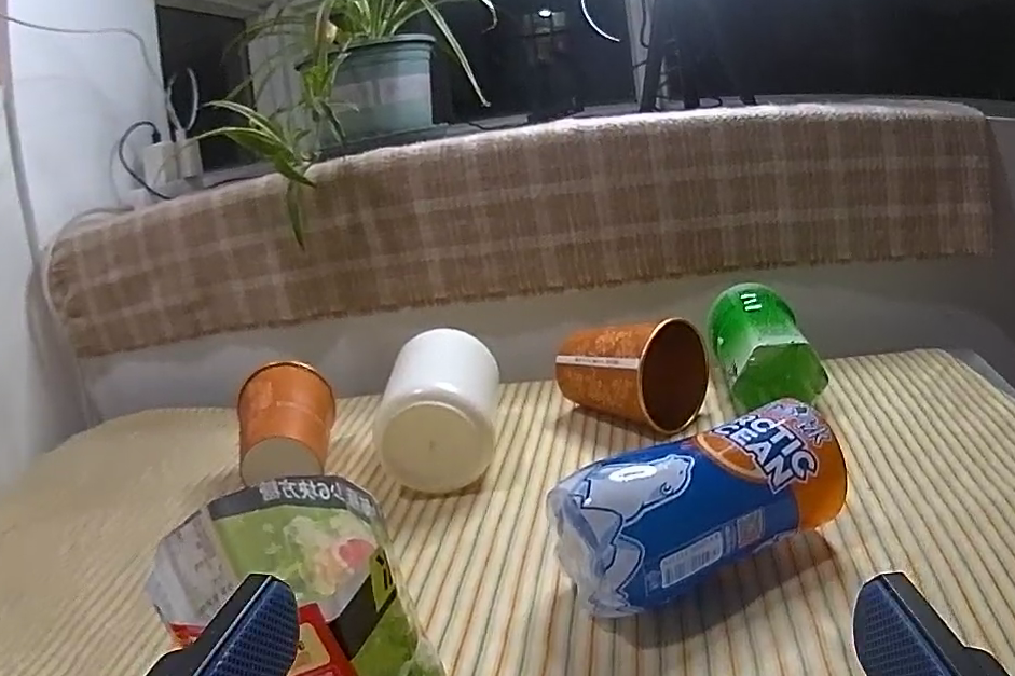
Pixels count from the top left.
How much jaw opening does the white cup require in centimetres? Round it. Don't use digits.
Six centimetres.
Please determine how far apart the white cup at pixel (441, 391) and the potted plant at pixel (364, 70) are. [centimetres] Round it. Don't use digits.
Forty centimetres.
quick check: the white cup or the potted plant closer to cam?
The white cup.
